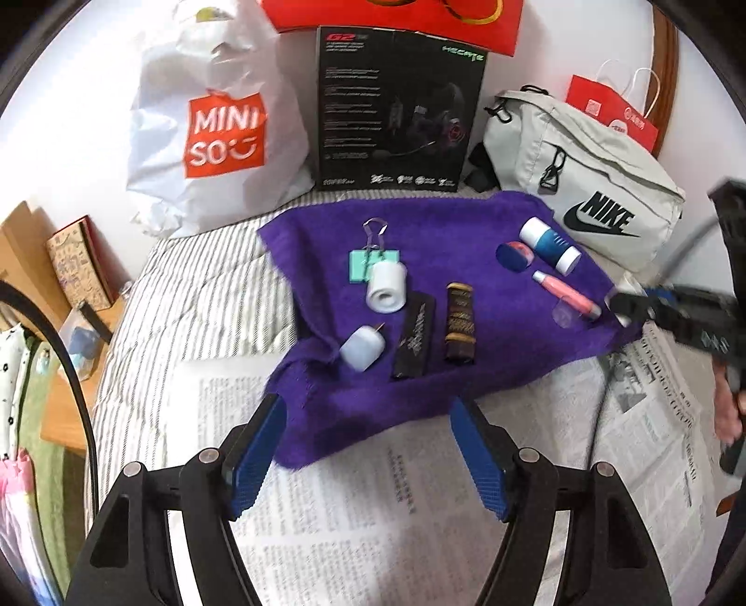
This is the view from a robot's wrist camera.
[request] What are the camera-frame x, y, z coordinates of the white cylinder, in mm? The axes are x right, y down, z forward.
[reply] (14, -27, 210)
